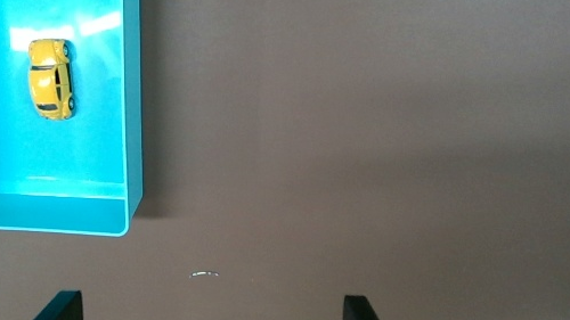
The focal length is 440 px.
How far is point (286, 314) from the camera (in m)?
0.66
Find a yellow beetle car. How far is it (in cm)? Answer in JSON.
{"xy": [49, 74], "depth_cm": 55.6}
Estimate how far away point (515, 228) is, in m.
0.61
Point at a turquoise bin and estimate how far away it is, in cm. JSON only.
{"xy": [11, 167], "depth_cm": 62.6}
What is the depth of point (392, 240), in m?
0.62
